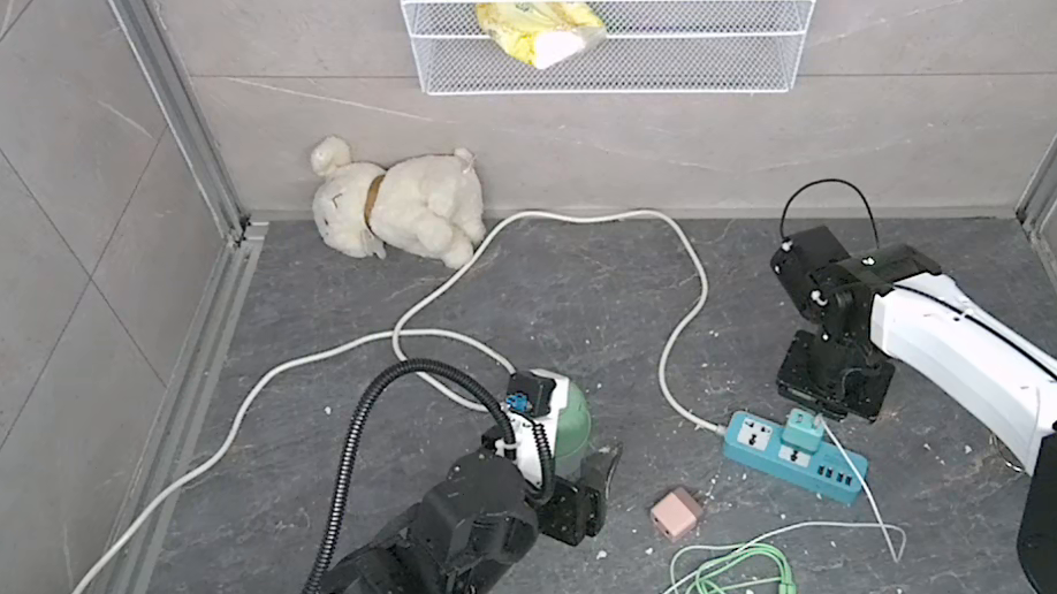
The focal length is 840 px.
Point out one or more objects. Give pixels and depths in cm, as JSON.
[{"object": "white plush teddy bear", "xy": [419, 205], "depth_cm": 112.3}, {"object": "yellow packet in basket", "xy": [533, 15], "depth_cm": 86.6}, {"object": "pink USB charger adapter", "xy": [674, 513], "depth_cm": 92.0}]
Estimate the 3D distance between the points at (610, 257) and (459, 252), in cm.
21.2
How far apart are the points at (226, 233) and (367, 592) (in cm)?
84.6
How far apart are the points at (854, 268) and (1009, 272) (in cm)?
61.9
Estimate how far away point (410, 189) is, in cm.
112.5
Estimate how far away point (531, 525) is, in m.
0.59
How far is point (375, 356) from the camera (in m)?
1.07
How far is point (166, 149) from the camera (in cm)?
109.4
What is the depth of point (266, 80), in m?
1.10
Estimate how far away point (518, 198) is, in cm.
124.7
